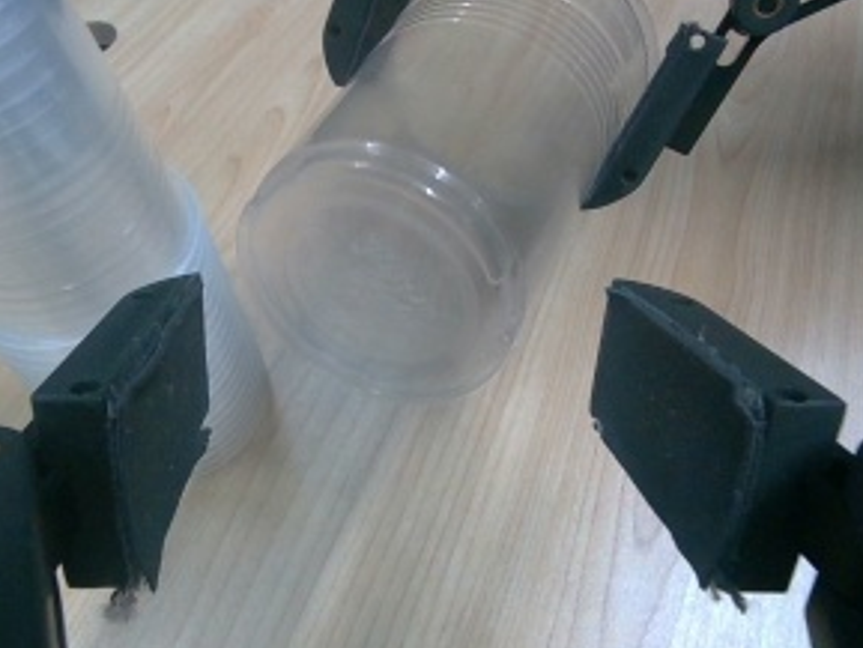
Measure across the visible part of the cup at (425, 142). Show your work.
Real size ~ 5.1 cm
Edges: (340, 99), (566, 214)
Size in pixels = sqrt((566 - 340)**2 + (214 - 99)**2) = 254 px
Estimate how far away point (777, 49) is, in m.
0.34
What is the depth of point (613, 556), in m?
0.20
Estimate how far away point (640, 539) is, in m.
0.20
